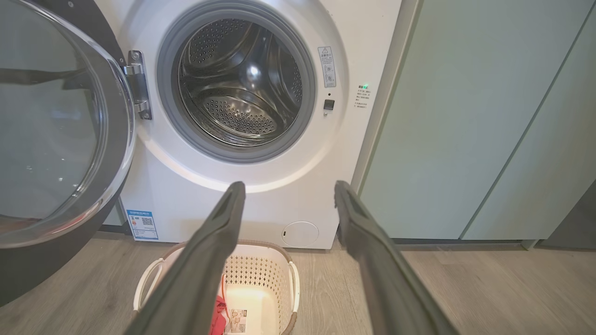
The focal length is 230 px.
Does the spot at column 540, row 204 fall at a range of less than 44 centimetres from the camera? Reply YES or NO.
NO

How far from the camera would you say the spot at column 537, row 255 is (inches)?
34.0 inches

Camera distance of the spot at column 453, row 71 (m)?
0.487 metres

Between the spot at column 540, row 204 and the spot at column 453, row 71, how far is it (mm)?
645 millimetres

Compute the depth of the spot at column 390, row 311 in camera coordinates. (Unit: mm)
53 millimetres

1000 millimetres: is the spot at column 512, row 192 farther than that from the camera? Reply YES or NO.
NO

